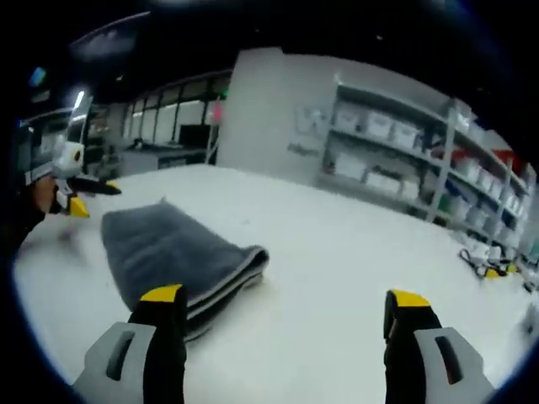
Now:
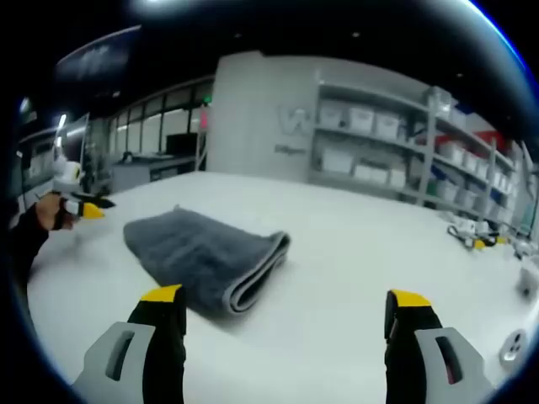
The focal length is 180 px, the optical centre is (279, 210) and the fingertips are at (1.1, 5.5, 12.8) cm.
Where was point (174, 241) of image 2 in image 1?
[142, 240]
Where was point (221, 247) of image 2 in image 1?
[187, 253]
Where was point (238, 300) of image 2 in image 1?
[188, 325]
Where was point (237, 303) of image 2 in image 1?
[188, 328]
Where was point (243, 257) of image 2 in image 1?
[208, 270]
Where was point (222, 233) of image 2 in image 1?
[193, 237]
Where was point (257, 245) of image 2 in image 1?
[227, 257]
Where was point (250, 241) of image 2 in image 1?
[221, 252]
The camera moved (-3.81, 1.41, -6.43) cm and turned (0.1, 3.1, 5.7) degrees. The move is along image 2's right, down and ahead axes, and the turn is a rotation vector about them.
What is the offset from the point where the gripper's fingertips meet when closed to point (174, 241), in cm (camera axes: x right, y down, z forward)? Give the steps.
Same point in image 1: (142, 240)
Lens distortion: too large to triangulate
Depth ≈ 26.7 cm
Right of the camera ≈ -18.0 cm
Down from the camera ≈ 5.5 cm
Offset = (right, down, depth) - fingertips = (-18.0, 5.5, 26.7) - (1.1, 5.5, 12.8) = (-19.1, 0.0, 13.9) cm
Between the fingers? no
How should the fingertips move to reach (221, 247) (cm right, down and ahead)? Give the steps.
Same point in image 1: (187, 253)
Lens distortion: too large to triangulate
Depth ≈ 27.1 cm
Right of the camera ≈ -9.2 cm
Down from the camera ≈ 5.9 cm
Offset = (right, down, depth) - fingertips = (-9.2, 5.9, 27.1) - (1.1, 5.5, 12.8) = (-10.3, 0.4, 14.3) cm
Between the fingers? no
